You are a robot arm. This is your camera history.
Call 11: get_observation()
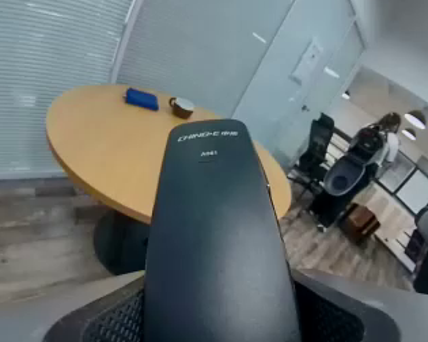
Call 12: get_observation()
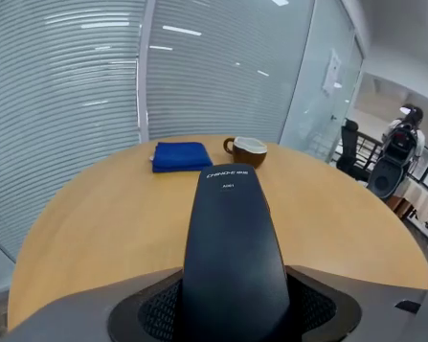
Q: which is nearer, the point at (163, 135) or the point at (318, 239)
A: The point at (318, 239)
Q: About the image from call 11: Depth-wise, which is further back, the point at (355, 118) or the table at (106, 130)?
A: The point at (355, 118)
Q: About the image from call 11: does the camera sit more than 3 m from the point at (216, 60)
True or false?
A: False
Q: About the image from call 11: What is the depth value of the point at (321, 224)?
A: ~2.20 m
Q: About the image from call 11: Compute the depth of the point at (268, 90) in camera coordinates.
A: ~1.85 m
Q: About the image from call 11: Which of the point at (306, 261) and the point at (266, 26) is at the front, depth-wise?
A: The point at (266, 26)
